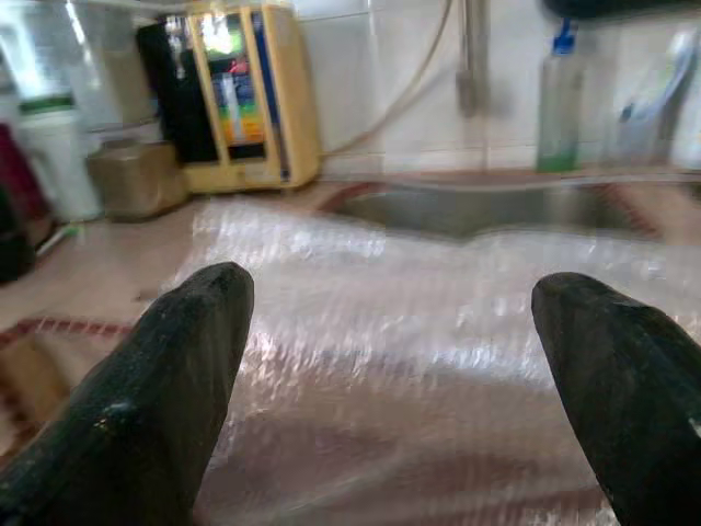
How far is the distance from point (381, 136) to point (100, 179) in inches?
18.57

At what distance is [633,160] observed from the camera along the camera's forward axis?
2.091ft

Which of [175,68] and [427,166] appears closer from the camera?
[175,68]

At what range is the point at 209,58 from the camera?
66.0 centimetres

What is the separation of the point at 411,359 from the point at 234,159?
0.540 meters

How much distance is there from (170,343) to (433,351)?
225 mm

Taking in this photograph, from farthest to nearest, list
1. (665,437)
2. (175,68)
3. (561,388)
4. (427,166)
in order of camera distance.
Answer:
(427,166), (175,68), (561,388), (665,437)

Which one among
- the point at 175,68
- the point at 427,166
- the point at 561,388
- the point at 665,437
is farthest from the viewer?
the point at 427,166

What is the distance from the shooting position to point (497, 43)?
68.6 centimetres

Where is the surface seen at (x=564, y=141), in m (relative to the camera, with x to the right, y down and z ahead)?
(0.334, -0.178, 0.667)

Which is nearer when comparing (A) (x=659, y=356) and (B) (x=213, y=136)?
(A) (x=659, y=356)

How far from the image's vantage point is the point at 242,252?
40.7 centimetres

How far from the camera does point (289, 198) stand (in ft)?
2.337

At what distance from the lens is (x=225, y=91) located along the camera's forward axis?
673 millimetres

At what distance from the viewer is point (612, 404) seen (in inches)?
2.82

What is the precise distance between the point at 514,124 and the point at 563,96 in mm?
98

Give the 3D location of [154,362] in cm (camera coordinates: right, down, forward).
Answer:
(-2.7, 1.5, 6.2)

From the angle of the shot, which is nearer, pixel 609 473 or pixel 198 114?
pixel 609 473

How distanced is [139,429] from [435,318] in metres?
0.243

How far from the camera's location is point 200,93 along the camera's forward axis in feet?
2.247

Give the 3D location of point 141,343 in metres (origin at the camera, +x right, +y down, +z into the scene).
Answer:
(-0.031, 0.013, 0.065)

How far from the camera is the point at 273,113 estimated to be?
669 millimetres

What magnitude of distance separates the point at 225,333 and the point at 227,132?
67.3cm
